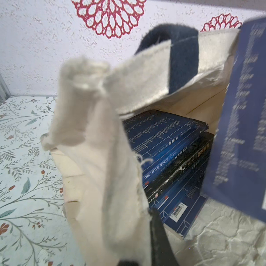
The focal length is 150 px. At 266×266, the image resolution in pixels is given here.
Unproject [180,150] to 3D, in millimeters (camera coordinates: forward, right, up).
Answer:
(239, 79, -28)

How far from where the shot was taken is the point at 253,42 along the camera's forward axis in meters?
0.107

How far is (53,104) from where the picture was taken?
506 mm

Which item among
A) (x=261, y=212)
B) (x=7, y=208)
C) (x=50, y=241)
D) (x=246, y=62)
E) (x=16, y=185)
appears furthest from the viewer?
(x=16, y=185)

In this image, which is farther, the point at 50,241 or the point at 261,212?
the point at 50,241

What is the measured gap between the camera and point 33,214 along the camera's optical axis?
26.2 cm

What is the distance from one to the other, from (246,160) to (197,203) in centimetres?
14.8

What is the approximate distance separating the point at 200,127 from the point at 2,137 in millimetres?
453

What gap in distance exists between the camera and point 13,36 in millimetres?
480

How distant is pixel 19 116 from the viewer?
460mm

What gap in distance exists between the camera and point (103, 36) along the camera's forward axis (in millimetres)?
473

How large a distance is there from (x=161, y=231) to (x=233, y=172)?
7.3 cm

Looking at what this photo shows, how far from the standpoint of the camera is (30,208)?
0.883 ft

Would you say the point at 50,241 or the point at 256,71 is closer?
the point at 256,71

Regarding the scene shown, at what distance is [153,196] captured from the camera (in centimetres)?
20.5

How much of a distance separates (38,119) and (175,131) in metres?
0.389

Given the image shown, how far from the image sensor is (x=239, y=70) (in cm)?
11.1

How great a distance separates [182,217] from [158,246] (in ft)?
0.557

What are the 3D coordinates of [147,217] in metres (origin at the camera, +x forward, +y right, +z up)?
(0.076, 0.008, -0.040)

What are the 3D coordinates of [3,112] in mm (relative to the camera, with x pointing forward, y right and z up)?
(475, -366, 57)

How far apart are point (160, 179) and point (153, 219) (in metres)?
0.147

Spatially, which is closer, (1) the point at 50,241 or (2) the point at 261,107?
(2) the point at 261,107

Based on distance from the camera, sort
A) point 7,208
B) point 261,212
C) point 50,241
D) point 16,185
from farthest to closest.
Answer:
point 16,185
point 7,208
point 50,241
point 261,212
